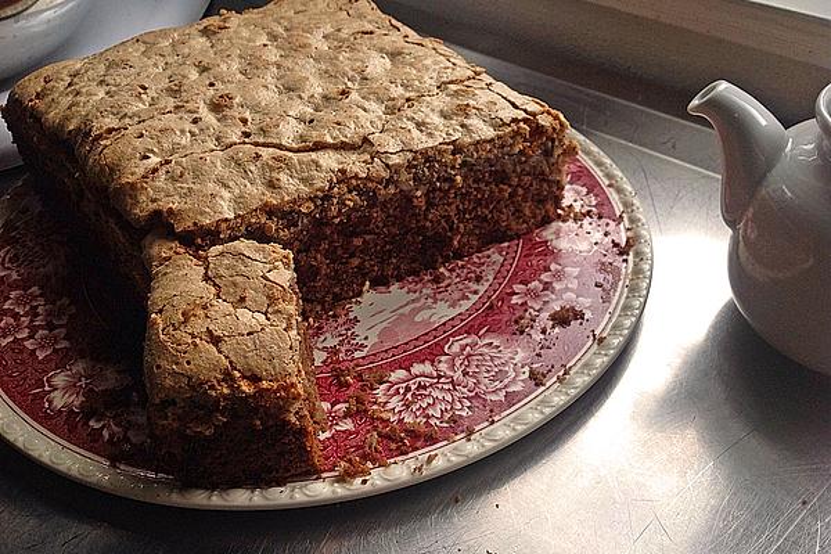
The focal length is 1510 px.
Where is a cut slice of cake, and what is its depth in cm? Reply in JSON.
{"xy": [230, 364], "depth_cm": 54.5}
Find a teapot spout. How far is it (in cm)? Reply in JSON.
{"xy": [740, 143], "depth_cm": 58.5}
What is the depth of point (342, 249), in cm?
65.4
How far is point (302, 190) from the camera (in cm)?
62.2
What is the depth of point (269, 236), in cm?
62.0
